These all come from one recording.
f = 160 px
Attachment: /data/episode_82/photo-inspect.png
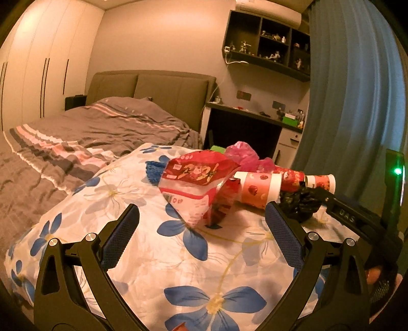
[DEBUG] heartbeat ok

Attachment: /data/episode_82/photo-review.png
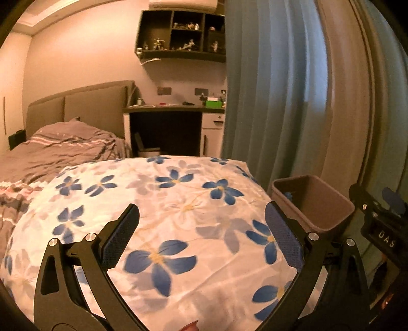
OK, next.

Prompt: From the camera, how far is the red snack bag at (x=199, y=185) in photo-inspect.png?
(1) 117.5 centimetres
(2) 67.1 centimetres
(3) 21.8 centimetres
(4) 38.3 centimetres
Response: (3)

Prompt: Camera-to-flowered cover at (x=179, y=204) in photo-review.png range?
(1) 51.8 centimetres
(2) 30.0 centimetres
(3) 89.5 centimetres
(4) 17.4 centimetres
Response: (2)

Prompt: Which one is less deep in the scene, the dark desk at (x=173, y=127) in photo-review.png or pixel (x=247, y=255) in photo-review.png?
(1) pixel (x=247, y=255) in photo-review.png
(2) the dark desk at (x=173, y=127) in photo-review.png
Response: (1)

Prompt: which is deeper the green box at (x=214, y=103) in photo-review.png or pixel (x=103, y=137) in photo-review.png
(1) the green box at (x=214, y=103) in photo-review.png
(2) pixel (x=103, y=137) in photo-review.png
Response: (1)

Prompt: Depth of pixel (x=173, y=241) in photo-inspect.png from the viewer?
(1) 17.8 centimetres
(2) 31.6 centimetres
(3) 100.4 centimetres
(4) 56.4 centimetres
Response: (1)

